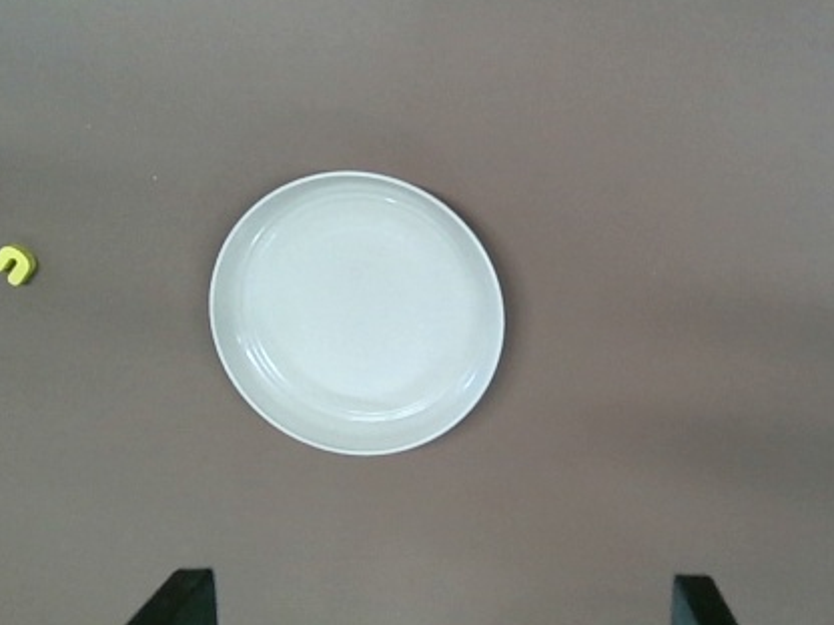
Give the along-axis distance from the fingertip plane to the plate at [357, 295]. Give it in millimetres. 377 mm
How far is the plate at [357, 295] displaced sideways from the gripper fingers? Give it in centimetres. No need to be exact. 9 cm to the left
